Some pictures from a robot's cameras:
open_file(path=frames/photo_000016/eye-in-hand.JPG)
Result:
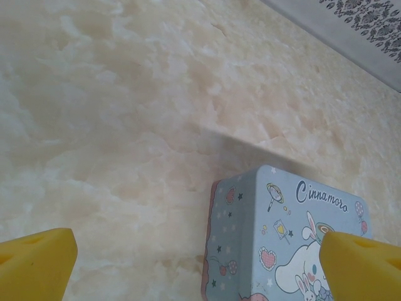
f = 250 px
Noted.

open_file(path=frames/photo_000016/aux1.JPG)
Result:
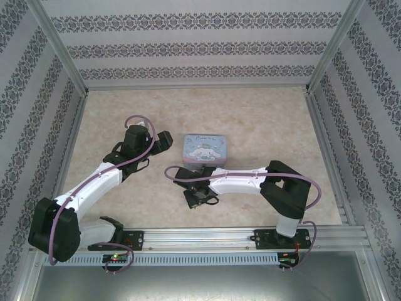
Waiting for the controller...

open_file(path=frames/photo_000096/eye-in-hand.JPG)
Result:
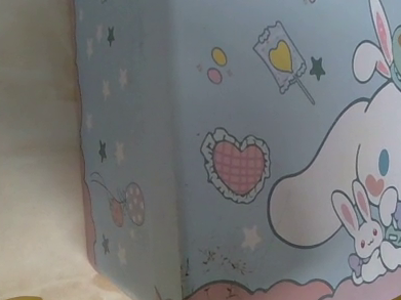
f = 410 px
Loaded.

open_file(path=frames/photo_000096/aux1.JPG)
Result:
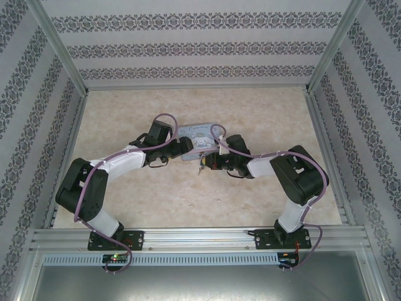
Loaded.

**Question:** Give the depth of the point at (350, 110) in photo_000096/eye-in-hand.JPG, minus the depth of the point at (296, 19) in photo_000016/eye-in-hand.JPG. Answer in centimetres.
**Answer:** -37.3 centimetres

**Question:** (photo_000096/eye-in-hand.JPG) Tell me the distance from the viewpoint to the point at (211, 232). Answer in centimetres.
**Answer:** about 8.5 centimetres

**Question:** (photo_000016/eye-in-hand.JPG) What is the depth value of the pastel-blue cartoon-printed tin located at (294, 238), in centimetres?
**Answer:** about 21.5 centimetres

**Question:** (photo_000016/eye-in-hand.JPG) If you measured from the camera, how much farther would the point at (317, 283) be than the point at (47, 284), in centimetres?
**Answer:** about 13.7 centimetres

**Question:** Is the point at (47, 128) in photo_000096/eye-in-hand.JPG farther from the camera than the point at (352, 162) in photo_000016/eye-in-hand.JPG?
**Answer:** no

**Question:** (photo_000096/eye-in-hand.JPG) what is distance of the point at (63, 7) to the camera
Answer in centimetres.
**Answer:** about 14.5 centimetres

